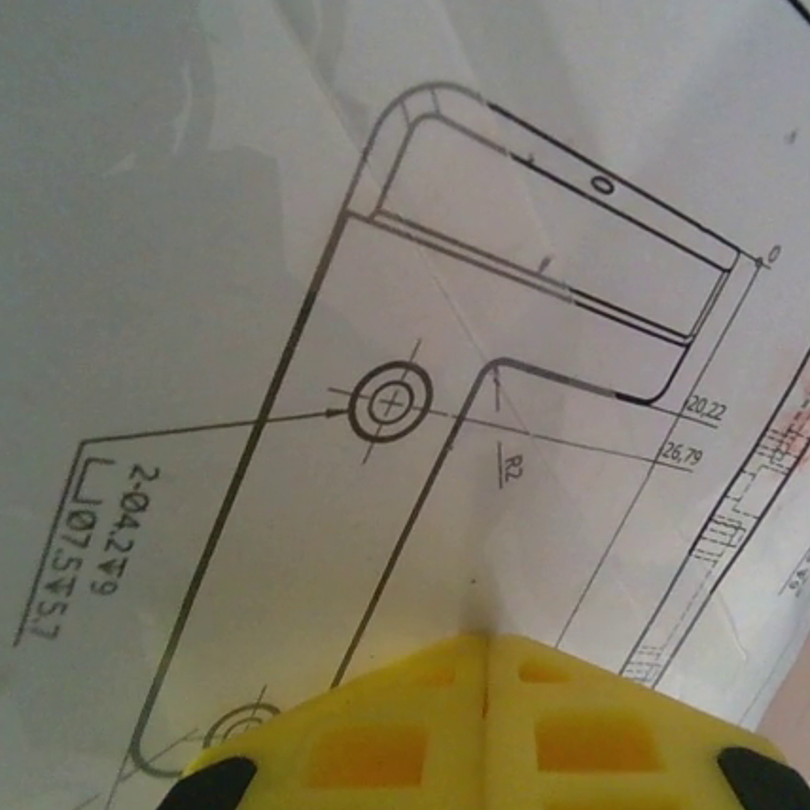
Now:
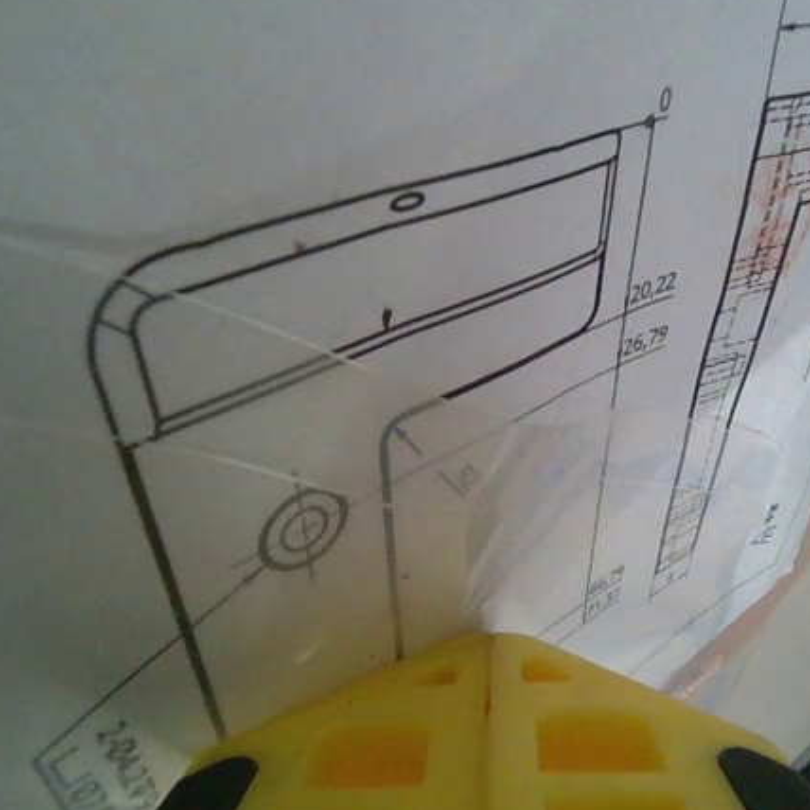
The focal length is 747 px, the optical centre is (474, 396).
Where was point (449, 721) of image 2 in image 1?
on the gripper
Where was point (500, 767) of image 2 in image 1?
on the gripper
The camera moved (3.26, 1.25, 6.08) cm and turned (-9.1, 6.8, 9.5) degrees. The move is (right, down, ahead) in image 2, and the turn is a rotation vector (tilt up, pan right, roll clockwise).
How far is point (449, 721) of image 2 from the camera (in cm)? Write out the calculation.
Same point in image 1: it moves with the camera, so can't triangulate
Depth ≈ 7.0 cm
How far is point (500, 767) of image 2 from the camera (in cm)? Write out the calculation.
Same point in image 1: it moves with the camera, so can't triangulate
Depth ≈ 6.2 cm
